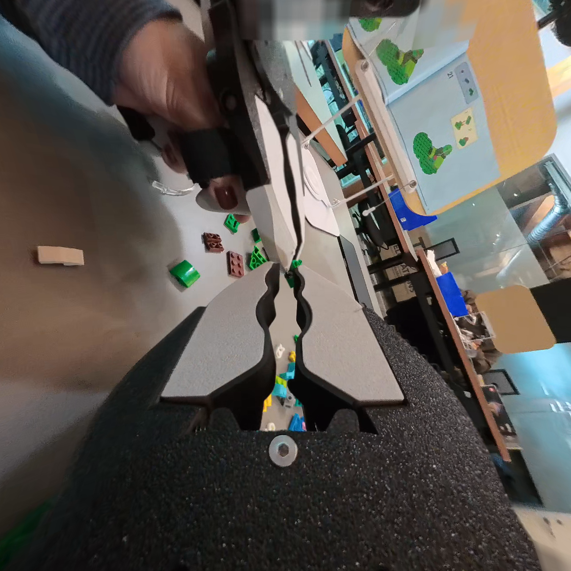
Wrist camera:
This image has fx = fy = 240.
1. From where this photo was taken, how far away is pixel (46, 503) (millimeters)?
93
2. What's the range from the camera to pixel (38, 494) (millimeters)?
93
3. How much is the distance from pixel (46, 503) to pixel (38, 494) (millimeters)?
5
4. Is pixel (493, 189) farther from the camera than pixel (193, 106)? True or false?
true
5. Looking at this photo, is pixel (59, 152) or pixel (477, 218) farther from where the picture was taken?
pixel (477, 218)
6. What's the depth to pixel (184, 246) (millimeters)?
189
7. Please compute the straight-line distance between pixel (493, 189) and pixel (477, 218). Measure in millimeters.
416
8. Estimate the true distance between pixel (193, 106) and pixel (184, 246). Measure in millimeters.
97
